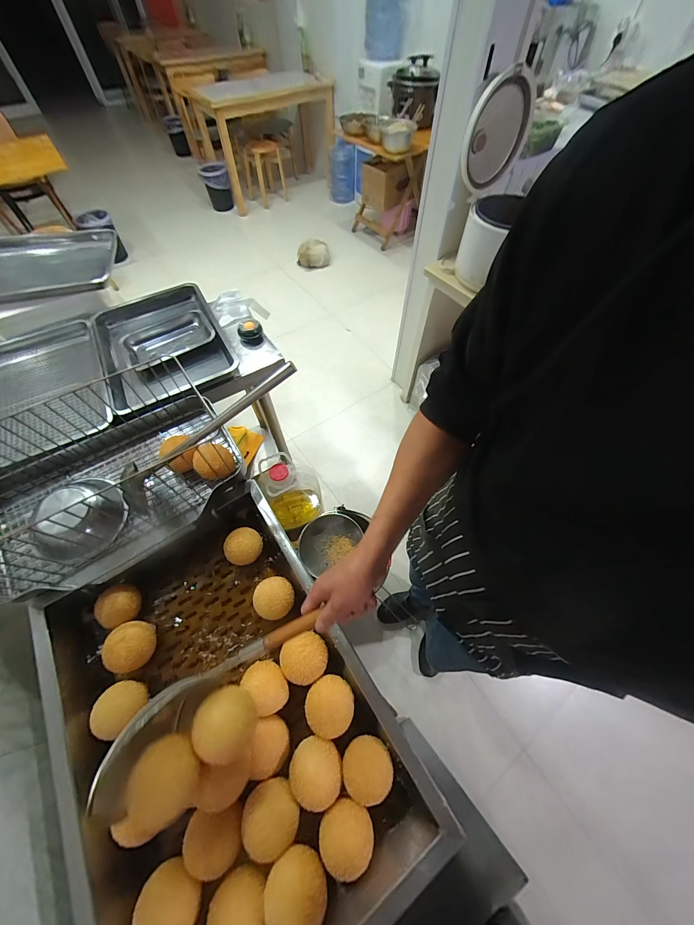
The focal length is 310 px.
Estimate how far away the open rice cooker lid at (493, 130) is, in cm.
92.6
